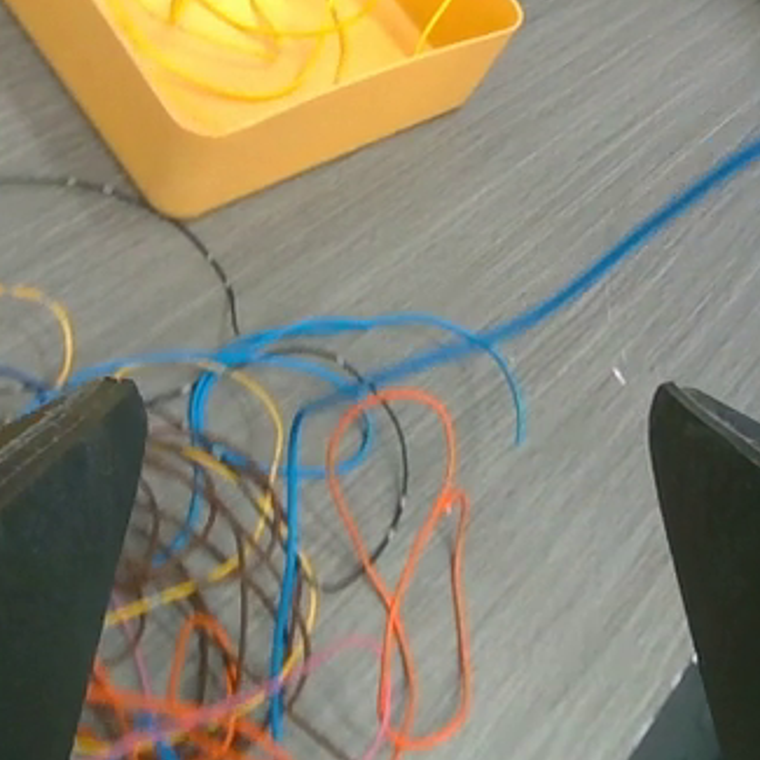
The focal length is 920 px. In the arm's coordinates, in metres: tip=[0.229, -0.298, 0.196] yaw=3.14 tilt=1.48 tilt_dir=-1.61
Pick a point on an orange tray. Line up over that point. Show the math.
Orange tray: pixel (333, 22)
Spot straight below the gripper: (195, 654)
Offset right in the image ≈ 0.028 m
Offset up in the image ≈ 0.295 m
Image right, in the arm's axes = (cos(yaw), sin(yaw)) = (cos(3.14), sin(3.14)) = (-1.000, 0.002)
Image up, in the arm's axes = (-sin(yaw), cos(yaw)) = (-0.002, -1.000)
Move = offset right · image right + offset up · image up = 0.028 · (-1.000, 0.002) + 0.295 · (-0.002, -1.000) = (-0.029, -0.295) m
New position = tip + move = (0.229, -0.298) + (-0.029, -0.295) = (0.200, -0.593) m
Distance to move = √((-0.029)² + (-0.295)²) = 0.296 m
Lined up already (within 0.02 m)? 0.296 ≥ 0.02, so no
